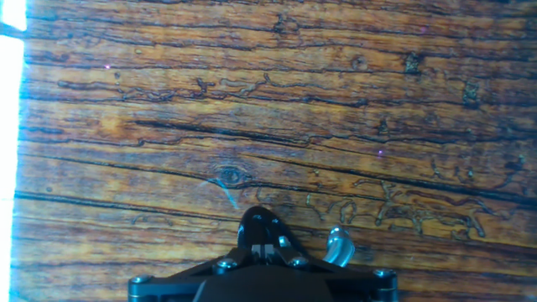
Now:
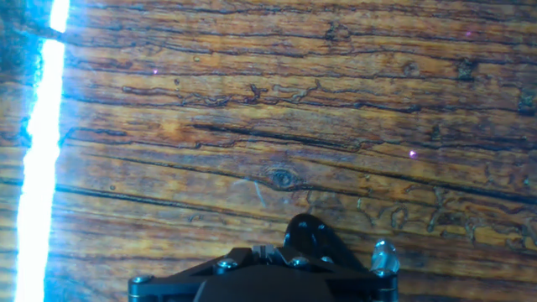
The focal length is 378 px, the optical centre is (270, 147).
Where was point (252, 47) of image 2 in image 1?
[197, 39]
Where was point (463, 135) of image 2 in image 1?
[410, 128]
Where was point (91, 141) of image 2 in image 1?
[24, 140]
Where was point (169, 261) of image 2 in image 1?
[112, 265]
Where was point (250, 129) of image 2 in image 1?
[197, 125]
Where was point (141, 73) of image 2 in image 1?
[78, 66]
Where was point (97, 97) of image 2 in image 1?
[31, 93]
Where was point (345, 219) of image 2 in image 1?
[295, 215]
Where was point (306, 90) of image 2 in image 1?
[255, 84]
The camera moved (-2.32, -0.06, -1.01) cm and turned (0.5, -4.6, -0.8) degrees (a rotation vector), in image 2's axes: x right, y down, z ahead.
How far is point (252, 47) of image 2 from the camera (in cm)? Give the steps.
In image 1: (197, 39)
Lens distortion: small
With the camera's turn undone = (197, 39) rotated by (-0.5, 4.6, 0.8) degrees = (230, 43)
Shift in x = 230 - 252 = -22 px
Pixels from centre = 230 - 270 = -40 px
Depth = (focal length · move right - pixels from centre · move ahead) / shift = (378 · (-2.32) - (-40) · (-1.01)) / (-22) = (-876.96 - 40.4) / (-22) = -917.36 / (-22) = 41.7 cm
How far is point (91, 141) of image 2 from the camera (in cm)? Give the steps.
In image 1: (24, 140)
Lens distortion: small
With the camera's turn undone = (24, 140) rotated by (-0.5, 4.6, 0.8) degrees = (65, 140)
Shift in x = 65 - 91 = -26 px
Pixels from centre = 65 - 270 = -205 px
Depth = (focal length · move right - pixels from centre · move ahead) / shift = (378 · (-2.32) - (-205) · (-1.01)) / (-26) = (-876.96 - 207.05) / (-26) = -1084.01 / (-26) = 41.7 cm
